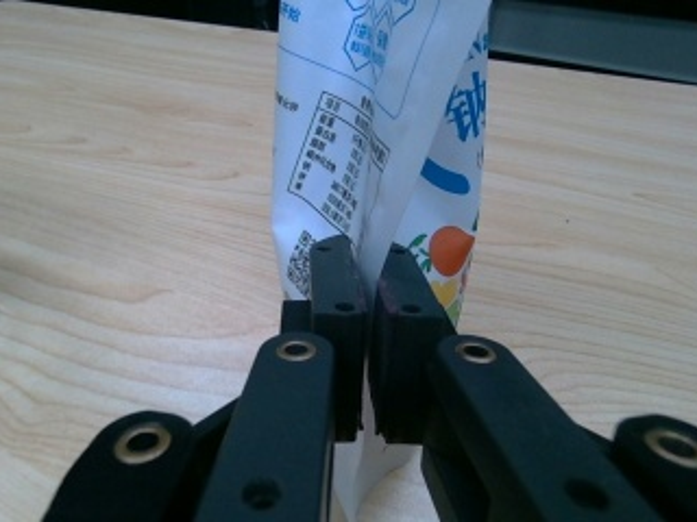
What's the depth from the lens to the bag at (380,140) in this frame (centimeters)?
8.6
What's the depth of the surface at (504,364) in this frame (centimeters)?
7.0
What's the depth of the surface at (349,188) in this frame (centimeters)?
12.2
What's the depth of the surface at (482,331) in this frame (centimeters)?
20.3
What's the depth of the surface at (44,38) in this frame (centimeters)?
44.3
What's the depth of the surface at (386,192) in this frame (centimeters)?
8.7
